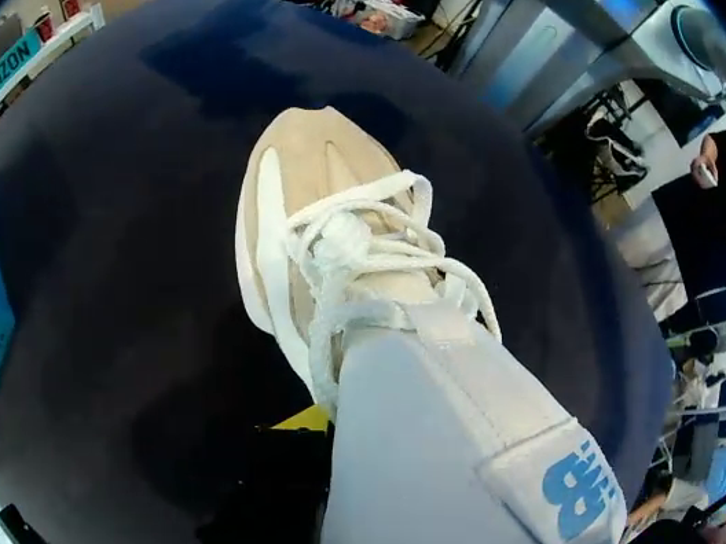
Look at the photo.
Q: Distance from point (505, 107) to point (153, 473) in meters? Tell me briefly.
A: Just about 0.888 m.
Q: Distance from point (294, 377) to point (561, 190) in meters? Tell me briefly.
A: Just about 0.435 m.
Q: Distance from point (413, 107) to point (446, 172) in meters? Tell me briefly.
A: Just about 0.103 m.
